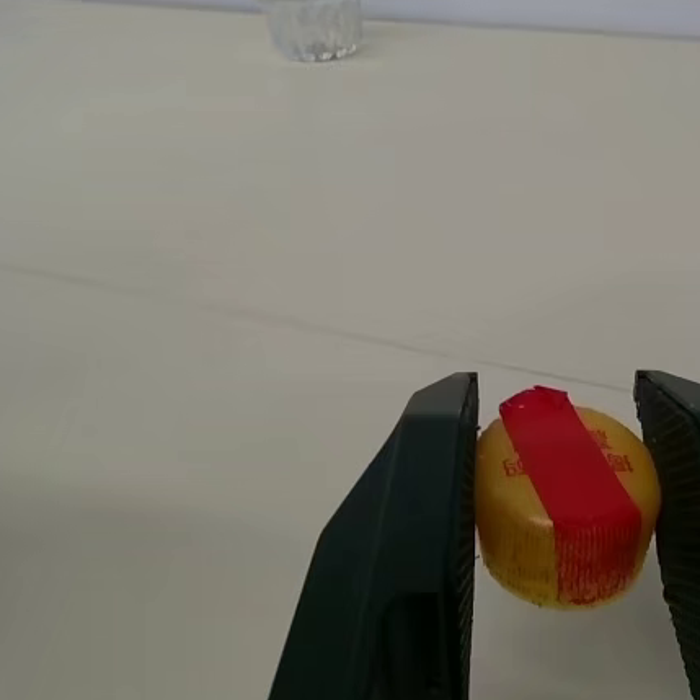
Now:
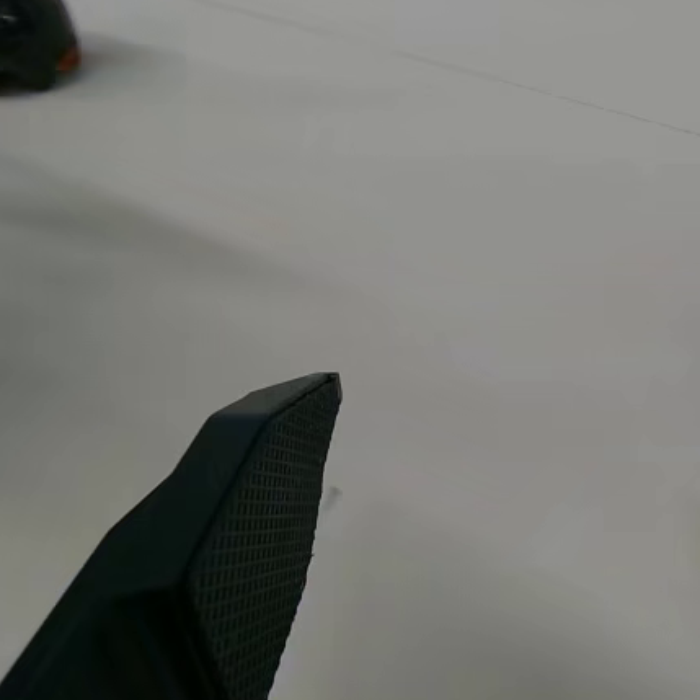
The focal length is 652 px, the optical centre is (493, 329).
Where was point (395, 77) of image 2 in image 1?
[64, 332]
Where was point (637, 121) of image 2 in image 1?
[420, 349]
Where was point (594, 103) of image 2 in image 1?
[360, 326]
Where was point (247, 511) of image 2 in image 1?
on the gripper
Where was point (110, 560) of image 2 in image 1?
on the gripper
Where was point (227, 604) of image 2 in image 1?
on the gripper
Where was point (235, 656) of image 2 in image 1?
on the gripper
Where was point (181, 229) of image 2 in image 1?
out of view
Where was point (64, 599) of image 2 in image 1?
on the gripper
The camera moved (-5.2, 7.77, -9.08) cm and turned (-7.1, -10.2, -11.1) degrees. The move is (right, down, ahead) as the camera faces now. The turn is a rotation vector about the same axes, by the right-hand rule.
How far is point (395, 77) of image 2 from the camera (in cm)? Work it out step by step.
Same point in image 1: (64, 332)
Lens distortion: small
With the camera's turn undone = (64, 332) rotated by (7.1, 10.2, 11.1) degrees = (223, 189)
Disparity in x = 223 - 395 = -172 px
Pixels from centre = 223 - 493 = -270 px
Depth = (focal length * move right - pixels from centre * move ahead) / disparity = (652 * (-5.2) - (-270) * (-9.08)) / (-172) = (-3390.4 - 2451.6) / (-172) = -5842 / (-172) = 34.0 cm
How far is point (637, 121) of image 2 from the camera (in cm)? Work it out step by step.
Same point in image 1: (420, 349)
Lens distortion: small
With the camera's turn undone = (420, 349) rotated by (7.1, 10.2, 11.1) degrees = (541, 265)
Disparity in y = 265 - 121 = 144 px
Pixels from centre = 265 - 329 = -64 px
Depth = (focal length * move down - pixels from centre * move ahead) / disparity = (652 * 7.77 - (-64) * (-9.08)) / 144 = (5066.04 - 581.12) / 144 = 4484.92 / 144 = 31.1 cm
